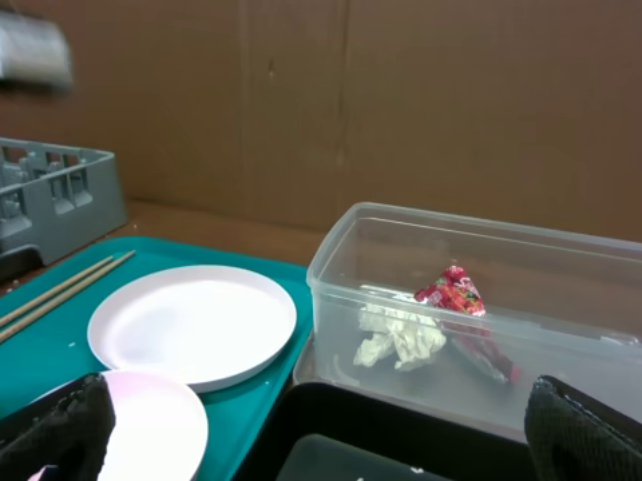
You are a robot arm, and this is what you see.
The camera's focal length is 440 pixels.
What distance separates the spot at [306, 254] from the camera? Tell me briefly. 23.0 in, roughly.
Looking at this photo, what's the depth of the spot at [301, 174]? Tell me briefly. I'd say 25.0 in.
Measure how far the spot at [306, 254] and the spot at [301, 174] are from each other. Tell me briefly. Roughly 5.0 in.
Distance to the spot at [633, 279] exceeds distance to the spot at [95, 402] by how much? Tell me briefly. The gap is 12.6 in.
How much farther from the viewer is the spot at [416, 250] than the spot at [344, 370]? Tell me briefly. Estimated 4.7 in.
